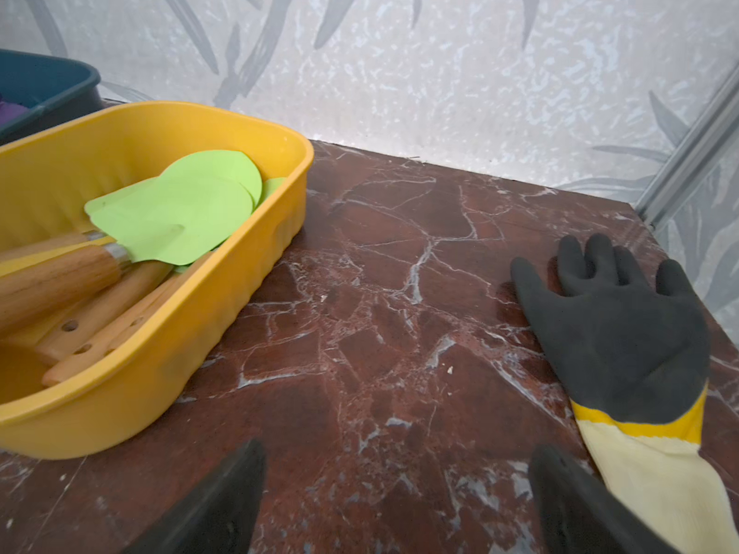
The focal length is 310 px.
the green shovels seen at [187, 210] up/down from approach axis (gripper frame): 24 mm up
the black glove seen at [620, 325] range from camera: 219 mm
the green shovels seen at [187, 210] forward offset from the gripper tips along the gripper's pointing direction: 170 mm
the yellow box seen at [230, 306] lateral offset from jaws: 100 mm left
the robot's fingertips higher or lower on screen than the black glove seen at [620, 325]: Lower
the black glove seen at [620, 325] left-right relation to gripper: Right
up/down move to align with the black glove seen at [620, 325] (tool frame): 38 mm down
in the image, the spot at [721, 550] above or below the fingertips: Below
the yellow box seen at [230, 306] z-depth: 186 mm
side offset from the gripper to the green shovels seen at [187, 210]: 160 mm left
